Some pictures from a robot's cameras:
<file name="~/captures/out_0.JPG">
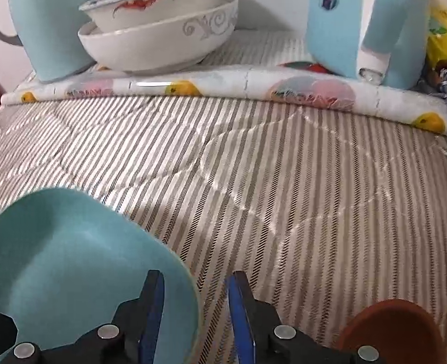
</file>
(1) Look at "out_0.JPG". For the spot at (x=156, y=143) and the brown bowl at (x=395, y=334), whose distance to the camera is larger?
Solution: The spot at (x=156, y=143) is farther.
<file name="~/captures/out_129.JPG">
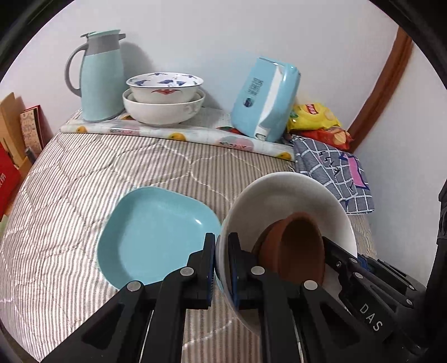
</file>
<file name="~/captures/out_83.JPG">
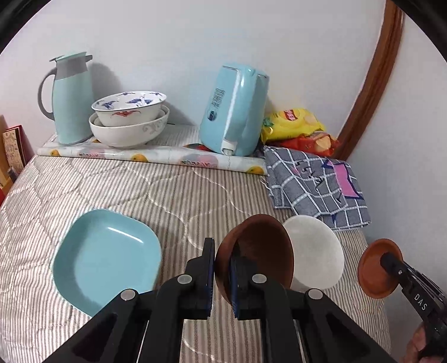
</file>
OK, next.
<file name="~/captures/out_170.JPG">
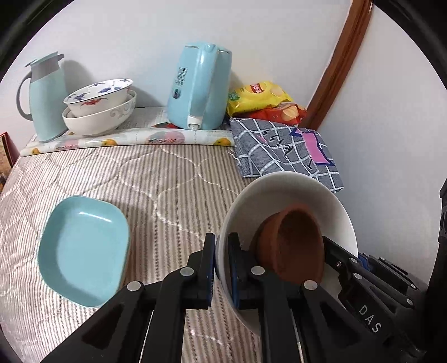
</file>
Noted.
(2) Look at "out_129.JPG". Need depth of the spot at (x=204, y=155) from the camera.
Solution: Looks like 33.6 cm.
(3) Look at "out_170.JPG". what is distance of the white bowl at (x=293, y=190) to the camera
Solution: I'd estimate 13.1 cm.
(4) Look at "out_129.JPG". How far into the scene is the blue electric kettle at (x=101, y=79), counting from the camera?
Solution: 25.1 cm.
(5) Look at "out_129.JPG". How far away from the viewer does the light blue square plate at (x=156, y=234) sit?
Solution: Its depth is about 21.1 cm.
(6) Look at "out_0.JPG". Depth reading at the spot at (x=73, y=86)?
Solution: I'd estimate 29.4 cm.
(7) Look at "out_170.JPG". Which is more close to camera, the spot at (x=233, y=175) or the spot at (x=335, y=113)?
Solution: The spot at (x=233, y=175), it seems.
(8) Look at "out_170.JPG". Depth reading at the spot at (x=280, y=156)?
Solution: Somewhere near 33.2 cm.
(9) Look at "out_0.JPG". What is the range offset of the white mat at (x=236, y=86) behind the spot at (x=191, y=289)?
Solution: Depth difference is 12.4 cm.
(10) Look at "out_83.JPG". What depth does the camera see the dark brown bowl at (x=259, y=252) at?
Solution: The dark brown bowl at (x=259, y=252) sits about 12.7 cm away.
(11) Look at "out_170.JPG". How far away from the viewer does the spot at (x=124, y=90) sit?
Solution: The spot at (x=124, y=90) sits about 27.1 cm away.
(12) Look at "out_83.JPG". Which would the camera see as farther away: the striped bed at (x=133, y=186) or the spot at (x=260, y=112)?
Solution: The spot at (x=260, y=112) is further.
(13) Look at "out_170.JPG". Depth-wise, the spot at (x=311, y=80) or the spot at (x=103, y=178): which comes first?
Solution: I'd say the spot at (x=103, y=178).
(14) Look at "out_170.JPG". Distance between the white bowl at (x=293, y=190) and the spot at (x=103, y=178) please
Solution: approx 30.0 cm
